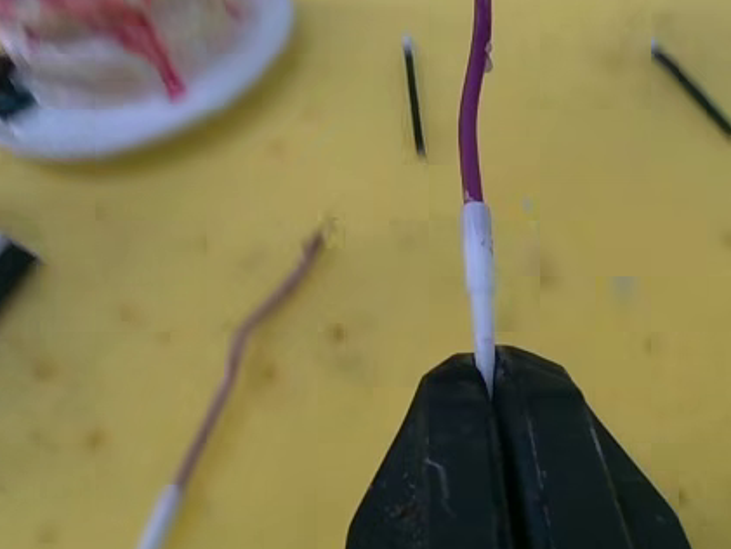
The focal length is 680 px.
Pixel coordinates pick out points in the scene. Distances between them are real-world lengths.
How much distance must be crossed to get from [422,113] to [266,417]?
11.4 centimetres

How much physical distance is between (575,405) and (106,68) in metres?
0.20

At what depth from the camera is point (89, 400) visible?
183 millimetres

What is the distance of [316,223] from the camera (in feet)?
0.67

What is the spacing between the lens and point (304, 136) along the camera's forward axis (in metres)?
0.23

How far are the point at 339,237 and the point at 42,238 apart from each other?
100 mm

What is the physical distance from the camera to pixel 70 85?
23.4cm

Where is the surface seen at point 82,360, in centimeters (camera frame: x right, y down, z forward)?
(-7.7, 2.4, 19.3)

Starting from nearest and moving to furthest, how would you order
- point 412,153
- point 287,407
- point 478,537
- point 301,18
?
point 478,537, point 287,407, point 412,153, point 301,18

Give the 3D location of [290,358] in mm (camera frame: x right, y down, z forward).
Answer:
(-19, 22, 177)

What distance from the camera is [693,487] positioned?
13.6 centimetres

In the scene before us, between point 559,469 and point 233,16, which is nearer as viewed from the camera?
point 559,469

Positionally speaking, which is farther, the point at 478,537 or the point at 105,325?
the point at 105,325

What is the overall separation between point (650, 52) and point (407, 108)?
3.32 inches

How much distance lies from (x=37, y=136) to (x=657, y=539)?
23.7cm

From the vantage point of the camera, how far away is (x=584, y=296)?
170 mm

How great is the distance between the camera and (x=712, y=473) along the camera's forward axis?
13.7cm

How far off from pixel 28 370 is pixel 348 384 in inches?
3.63

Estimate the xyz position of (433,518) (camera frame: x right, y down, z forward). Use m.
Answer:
(0.006, 0.023, 0.063)

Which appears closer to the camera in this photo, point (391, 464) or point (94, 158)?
point (391, 464)

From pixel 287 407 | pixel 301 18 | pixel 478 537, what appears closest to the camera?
pixel 478 537

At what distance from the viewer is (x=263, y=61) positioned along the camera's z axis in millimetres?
239

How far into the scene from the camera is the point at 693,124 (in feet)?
0.66
